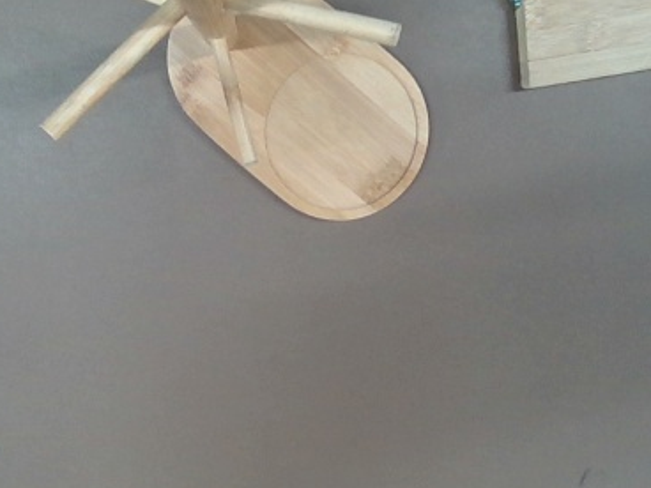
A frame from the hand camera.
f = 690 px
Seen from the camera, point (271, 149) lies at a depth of 21.3 inches.
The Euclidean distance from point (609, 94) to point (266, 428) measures 15.7 inches.
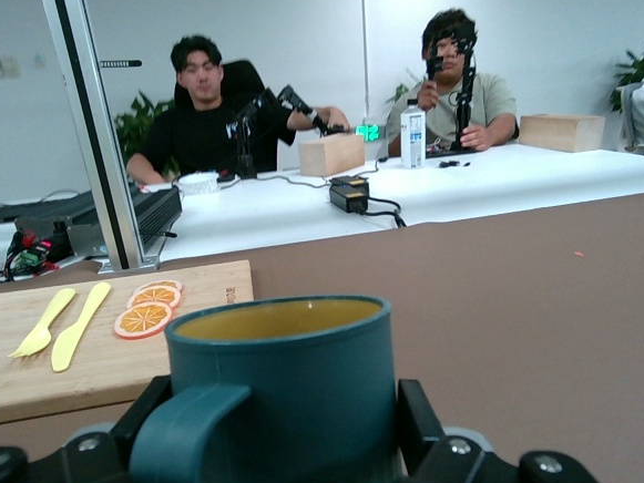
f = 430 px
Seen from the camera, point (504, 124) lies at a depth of 61.0 inches.
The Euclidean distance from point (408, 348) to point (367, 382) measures 11.0 inches.
